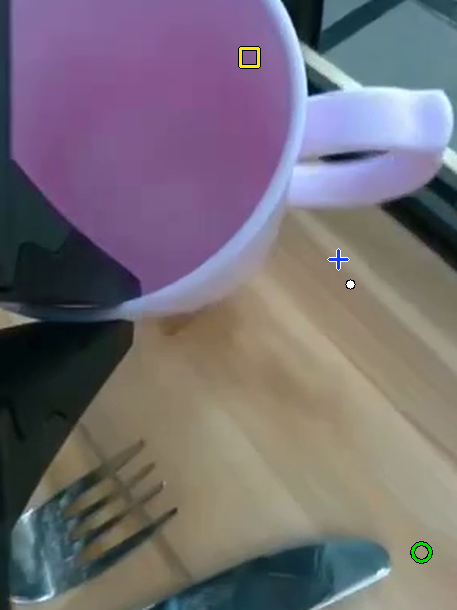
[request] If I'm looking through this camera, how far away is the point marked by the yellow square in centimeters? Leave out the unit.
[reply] 11.0
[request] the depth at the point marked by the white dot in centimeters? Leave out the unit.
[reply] 19.5
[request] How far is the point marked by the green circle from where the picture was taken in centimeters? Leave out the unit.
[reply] 16.0
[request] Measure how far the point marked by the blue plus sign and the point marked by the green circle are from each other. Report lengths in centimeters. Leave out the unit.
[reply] 10.1
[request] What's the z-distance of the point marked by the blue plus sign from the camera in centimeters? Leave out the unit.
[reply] 20.0
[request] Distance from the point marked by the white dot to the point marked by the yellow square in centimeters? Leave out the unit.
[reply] 10.6
